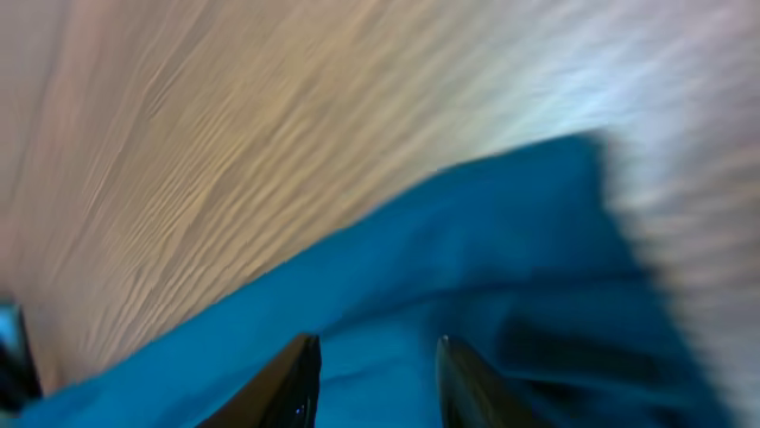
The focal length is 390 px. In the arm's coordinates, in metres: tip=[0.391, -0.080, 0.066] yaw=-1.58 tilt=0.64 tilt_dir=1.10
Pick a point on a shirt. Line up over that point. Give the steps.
Shirt: at (476, 249)
Where the gripper would land: (479, 275)
Error right in the image ≈ -0.001 m
Error up in the image ≈ 0.010 m
Image right, in the arm's axes = (cos(yaw), sin(yaw)) = (cos(-1.58), sin(-1.58)) = (-0.009, -1.000)
Image up, in the arm's axes = (-sin(yaw), cos(yaw)) = (1.000, -0.009)
Move = error right × image right + error up × image up = -0.001 × (-0.009, -1.000) + 0.010 × (1.000, -0.009) = (0.010, 0.001) m
Target = tip + move = (0.391, -0.080) + (0.010, 0.001) = (0.401, -0.079) m
Length of the move = √(0.010² + 0.001²) = 0.010 m
Lined up before the move (within 0.02 m)? 0.010 < 0.02, so yes
